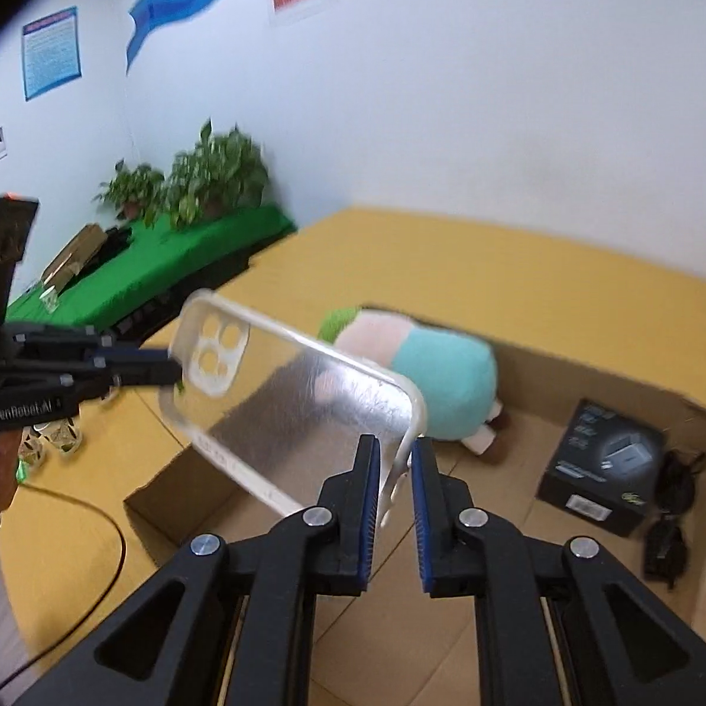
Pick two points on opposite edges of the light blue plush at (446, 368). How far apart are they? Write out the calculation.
True size ≈ 10.4 cm
Edges: (423, 327), (478, 427)
Size in pixels = √((478 - 423)² + (427 - 327)²) = 114 px
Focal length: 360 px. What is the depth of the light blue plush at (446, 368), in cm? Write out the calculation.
Depth = focal length · true size / size in pixels = 360 · 10.4 / 114 = 32.8 cm
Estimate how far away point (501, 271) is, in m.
0.63
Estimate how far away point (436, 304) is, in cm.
56.4
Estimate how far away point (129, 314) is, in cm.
88.3
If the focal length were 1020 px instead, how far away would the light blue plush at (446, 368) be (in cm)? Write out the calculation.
Depth = focal length · true size / size in pixels = 1020 · 10.4 / 114 = 93.1 cm
